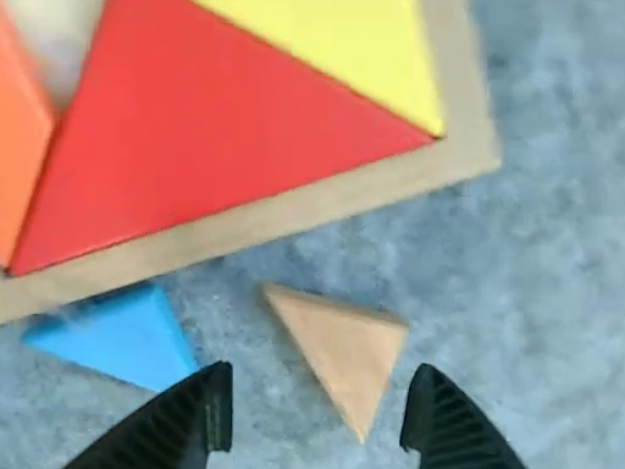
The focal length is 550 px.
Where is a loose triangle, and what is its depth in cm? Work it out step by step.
Position in the image: (343, 349)
Endpoints: (309, 365), (389, 313)
Size in pixels = √((389 − 309)² + (365 − 313)²) = 95 px
Actual size ≈ 2.3 cm
Depth = focal length × actual size ÷ size in pixels = 550 × 2.3 ÷ 95 = 13.3 cm
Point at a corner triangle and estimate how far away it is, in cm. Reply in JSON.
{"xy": [119, 336], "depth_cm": 12.4}
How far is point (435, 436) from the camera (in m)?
0.098
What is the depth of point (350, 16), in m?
0.103
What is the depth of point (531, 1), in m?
0.113
